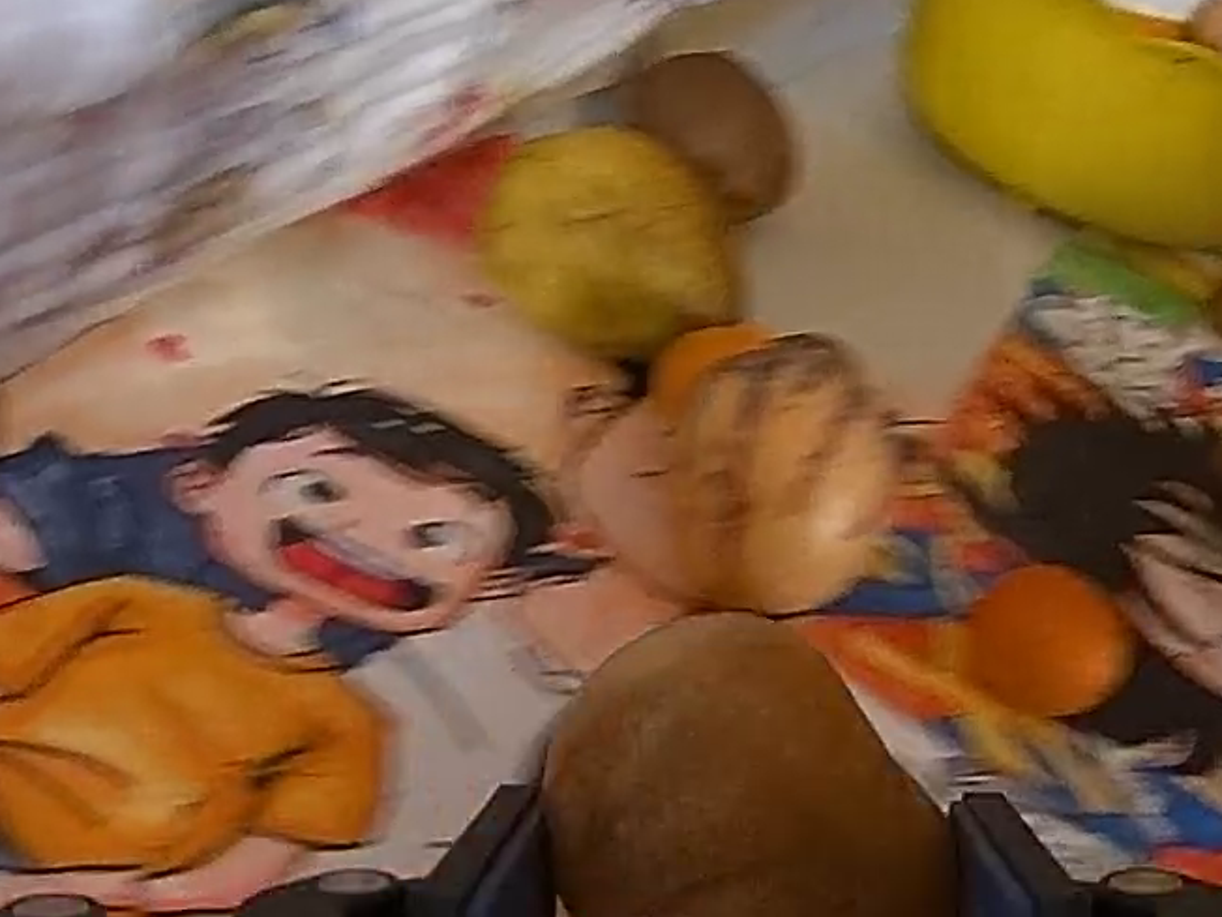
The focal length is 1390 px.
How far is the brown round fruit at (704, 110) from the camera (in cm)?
43.9
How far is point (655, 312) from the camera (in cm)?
33.1
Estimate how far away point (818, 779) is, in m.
0.129
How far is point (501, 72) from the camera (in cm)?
31.5
